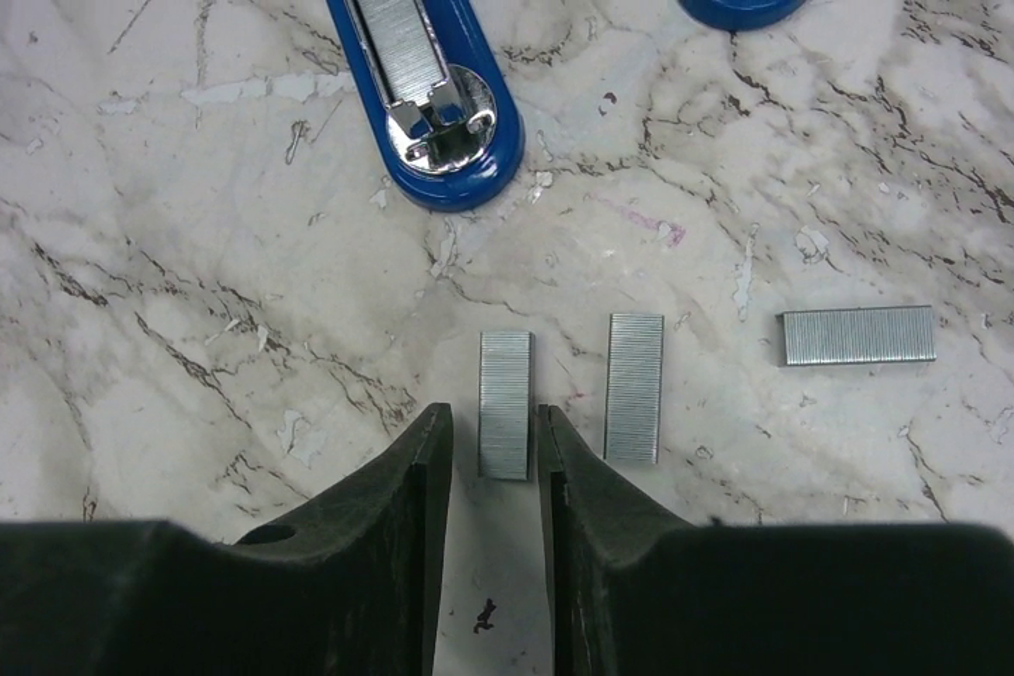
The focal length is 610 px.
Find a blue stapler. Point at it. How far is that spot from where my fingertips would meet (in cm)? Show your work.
Where the fingertips would meet: at (497, 419), depth ≈ 14.9 cm
Blue stapler: at (438, 102), depth ≈ 13.3 cm
Ahead = object depth − fingertip depth = 13.3 − 14.9 = -1.6 cm
Right of the fingertips ≈ -1.2 cm
Down from the fingertips ≈ -7.1 cm
Total distance = √(ahead² + right² + down²) = √((-1.6)² + (-1.2)² + (-7.1)²) = 7.4 cm
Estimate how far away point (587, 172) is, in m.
0.155
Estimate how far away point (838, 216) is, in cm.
14.6
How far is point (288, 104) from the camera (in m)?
0.169
